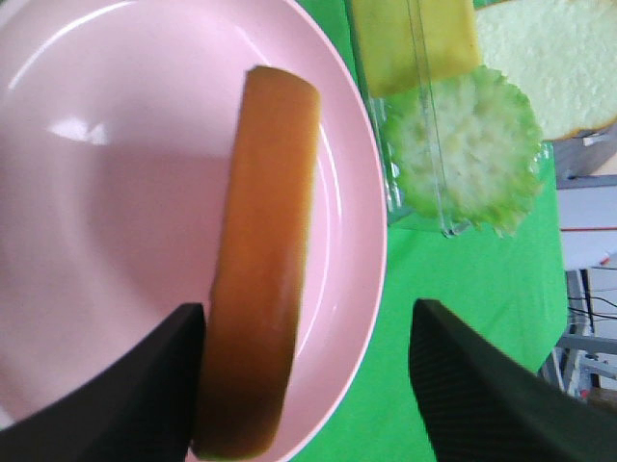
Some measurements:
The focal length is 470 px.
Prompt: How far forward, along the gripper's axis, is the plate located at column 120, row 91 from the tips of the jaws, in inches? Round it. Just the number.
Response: 3

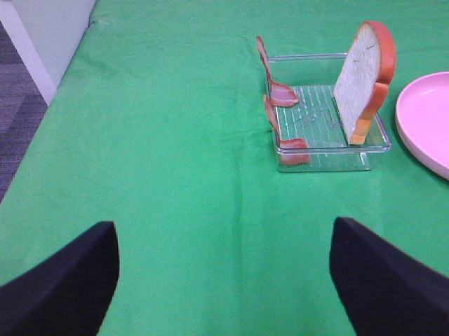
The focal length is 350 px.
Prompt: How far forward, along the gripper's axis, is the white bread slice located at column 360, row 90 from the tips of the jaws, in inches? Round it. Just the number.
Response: 13

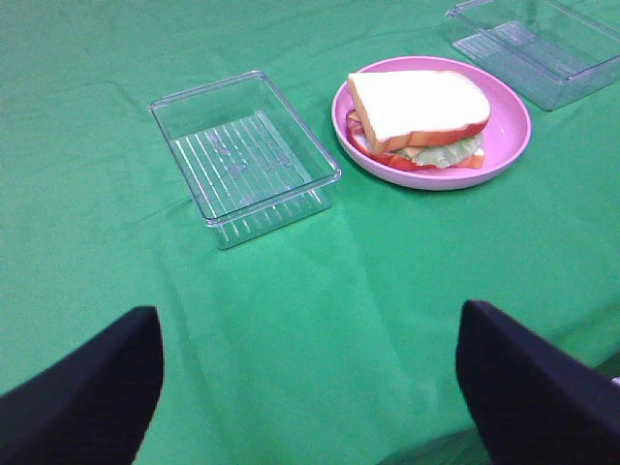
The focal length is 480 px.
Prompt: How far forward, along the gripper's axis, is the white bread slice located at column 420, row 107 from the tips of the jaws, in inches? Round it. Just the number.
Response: 15

